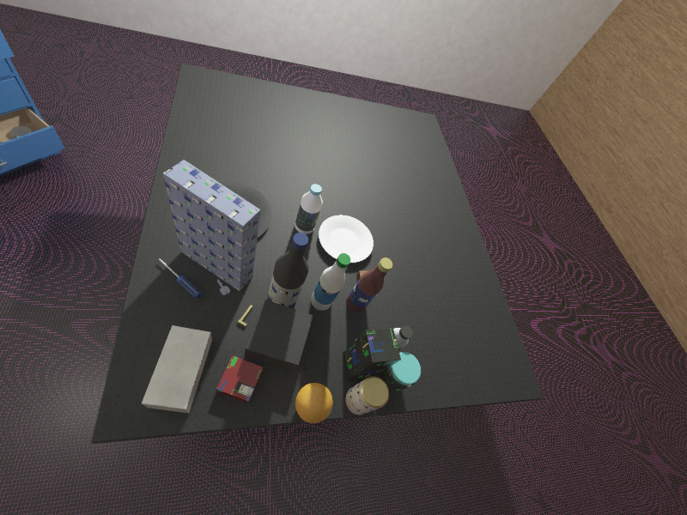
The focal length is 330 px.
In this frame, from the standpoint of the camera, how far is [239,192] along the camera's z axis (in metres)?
1.028

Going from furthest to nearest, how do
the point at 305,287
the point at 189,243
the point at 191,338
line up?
the point at 305,287, the point at 189,243, the point at 191,338

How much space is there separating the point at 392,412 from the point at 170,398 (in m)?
0.507

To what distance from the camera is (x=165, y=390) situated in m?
0.661

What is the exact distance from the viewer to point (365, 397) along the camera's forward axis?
2.308 feet

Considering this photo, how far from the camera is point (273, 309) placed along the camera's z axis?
2.659 feet

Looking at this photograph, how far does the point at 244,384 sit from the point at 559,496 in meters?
1.961

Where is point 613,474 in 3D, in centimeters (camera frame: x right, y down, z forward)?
(155.1, 124.6, 190.1)

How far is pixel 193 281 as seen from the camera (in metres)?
0.852

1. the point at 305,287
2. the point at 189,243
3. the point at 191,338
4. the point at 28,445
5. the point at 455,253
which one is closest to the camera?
the point at 191,338

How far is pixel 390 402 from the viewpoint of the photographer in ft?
2.739

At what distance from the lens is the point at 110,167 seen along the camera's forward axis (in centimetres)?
200.5

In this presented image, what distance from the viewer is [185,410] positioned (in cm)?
67.2

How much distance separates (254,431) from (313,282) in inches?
38.25

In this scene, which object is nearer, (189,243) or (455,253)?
(189,243)

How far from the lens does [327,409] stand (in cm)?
72.2

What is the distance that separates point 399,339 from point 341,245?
1.198 ft

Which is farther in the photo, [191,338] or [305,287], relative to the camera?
[305,287]

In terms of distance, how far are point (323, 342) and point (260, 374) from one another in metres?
0.174

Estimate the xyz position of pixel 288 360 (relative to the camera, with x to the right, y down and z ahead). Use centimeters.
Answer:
(-12.7, 23.5, 75.8)

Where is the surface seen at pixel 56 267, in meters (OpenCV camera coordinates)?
(-1.418, 0.049, 1.633)

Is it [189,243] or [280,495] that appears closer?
[189,243]

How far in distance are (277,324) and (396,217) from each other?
598 mm
